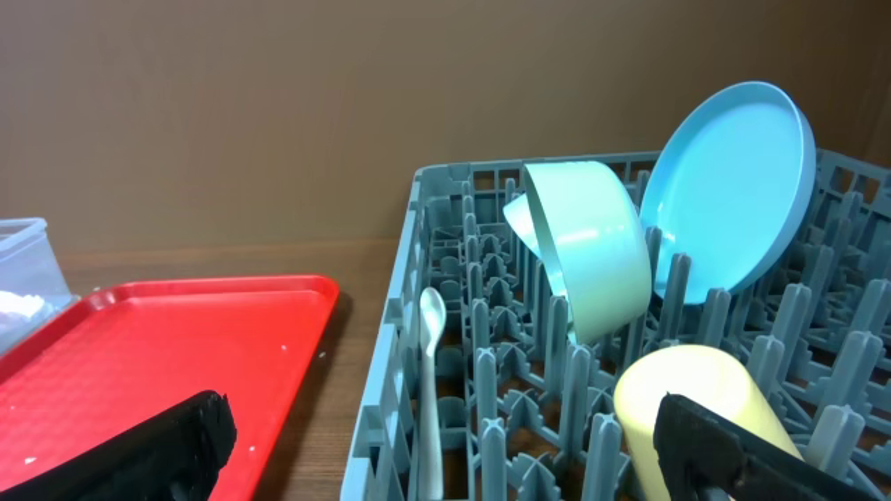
remaining TCP advance to the light blue plate near (731, 181) (meters) = 0.296
the light blue plate near (731, 181) sideways correction (meters; count right as positive) = 0.242
